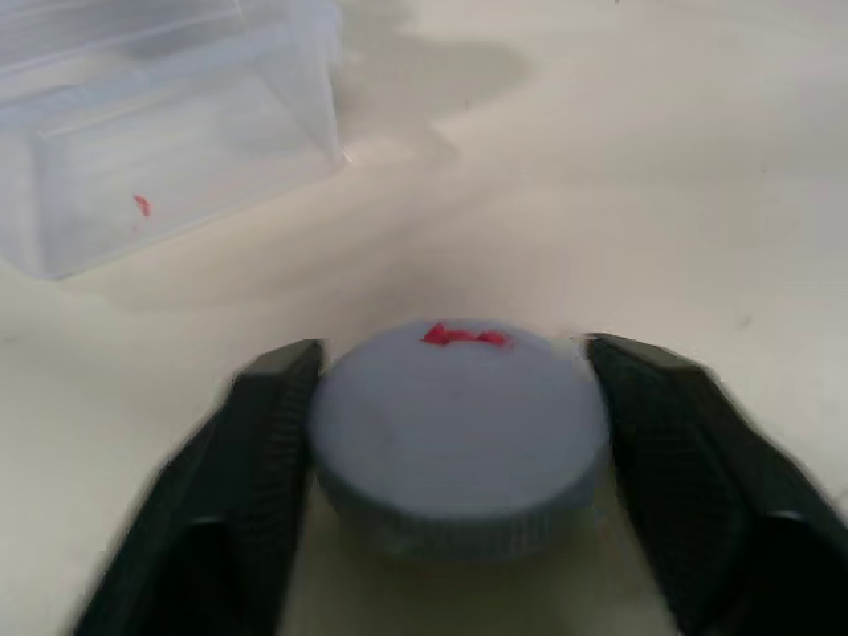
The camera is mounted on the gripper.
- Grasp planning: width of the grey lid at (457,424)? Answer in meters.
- The real-world width of the grey lid at (457,424) is close to 0.045 m.
